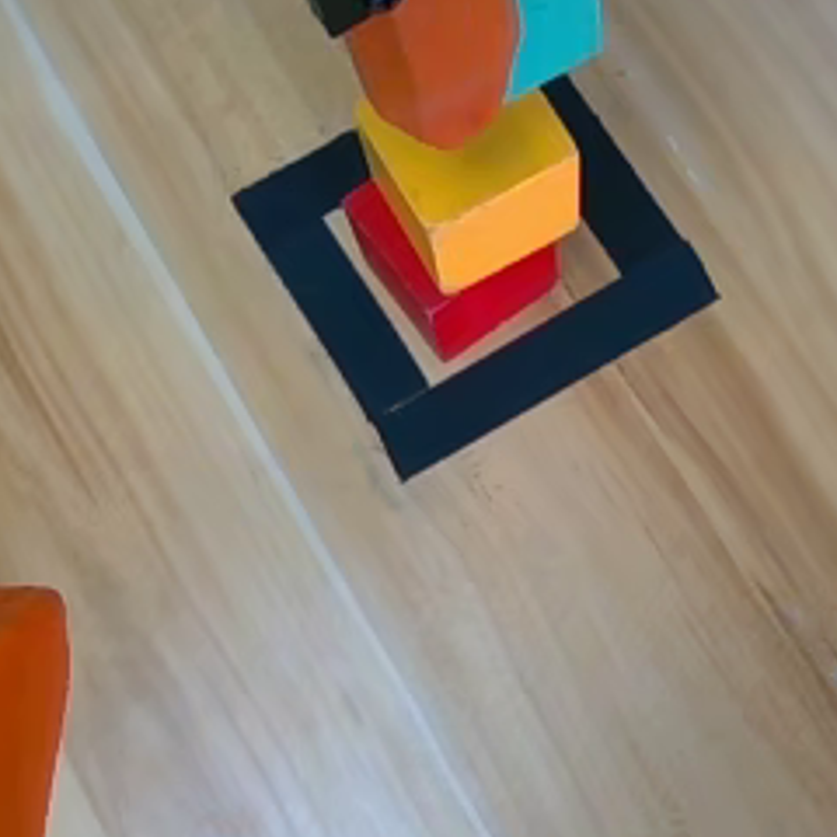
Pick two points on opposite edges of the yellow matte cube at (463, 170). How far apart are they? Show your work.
Real size ≈ 4.2 cm
Opposite edges: (395, 205), (560, 122)
Size in pixels = √((560 - 395)² + (205 - 122)²) = 185 px
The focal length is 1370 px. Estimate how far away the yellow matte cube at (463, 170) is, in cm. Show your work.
Depth = focal length × real size / size in pixels = 1370 × 4.2 / 185 = 31.1 cm
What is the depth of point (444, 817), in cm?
36.4
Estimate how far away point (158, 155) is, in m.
0.409
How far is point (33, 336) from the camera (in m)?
0.403
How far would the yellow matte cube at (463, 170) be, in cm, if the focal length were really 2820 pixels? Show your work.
Depth = focal length × real size / size in pixels = 2820 × 4.2 / 185 = 64.0 cm
